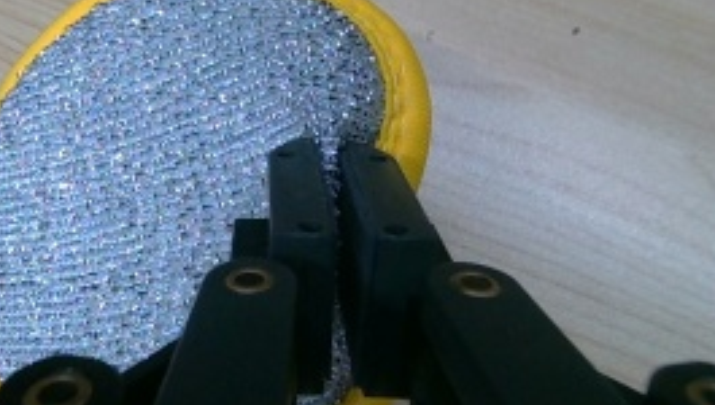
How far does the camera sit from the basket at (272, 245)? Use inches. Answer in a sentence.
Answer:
I don't see any basket in this image.
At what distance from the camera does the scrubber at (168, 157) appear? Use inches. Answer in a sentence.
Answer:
The image puts the scrubber at (168, 157) at a depth of 5 inches.
